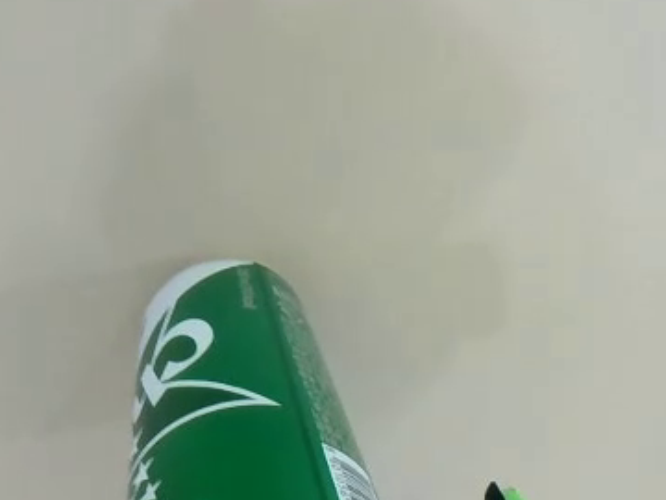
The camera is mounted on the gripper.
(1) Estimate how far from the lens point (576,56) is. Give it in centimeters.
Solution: About 20.0cm
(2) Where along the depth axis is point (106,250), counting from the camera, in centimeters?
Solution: About 19.2cm
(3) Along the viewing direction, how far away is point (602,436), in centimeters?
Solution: About 25.9cm
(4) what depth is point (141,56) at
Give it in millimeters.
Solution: About 175mm
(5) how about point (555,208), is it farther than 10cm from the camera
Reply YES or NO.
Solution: YES
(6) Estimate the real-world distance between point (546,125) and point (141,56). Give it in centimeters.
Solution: About 12.4cm
